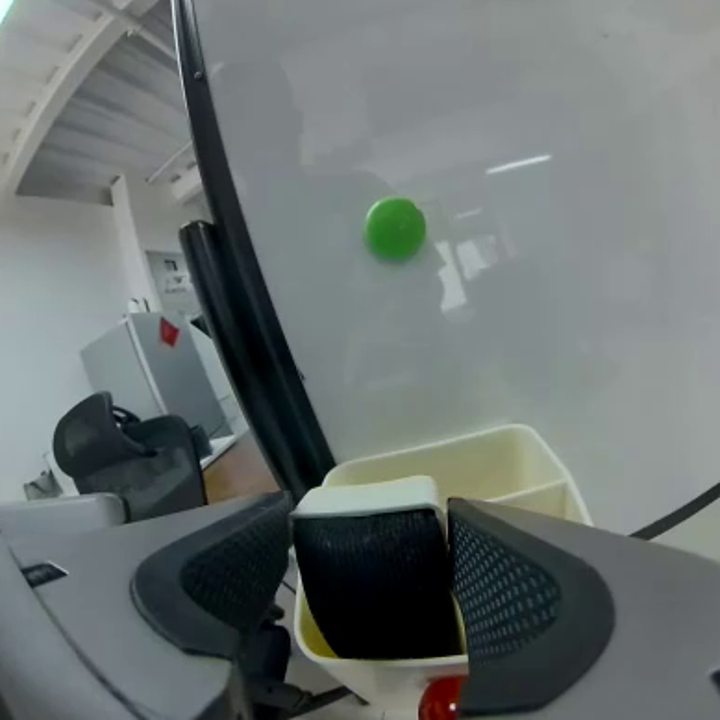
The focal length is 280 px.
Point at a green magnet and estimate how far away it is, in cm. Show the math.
Pixel: (395, 226)
Edge pixels: (365, 228), (424, 228)
Size in pixels = 424 - 365 = 59 px
Real size ≈ 3.1 cm
Depth = focal length * real size / size in pixels = 280 * 3.1 / 59 = 14.7 cm
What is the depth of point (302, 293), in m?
0.15
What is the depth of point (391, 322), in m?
0.15
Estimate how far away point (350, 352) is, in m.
0.15
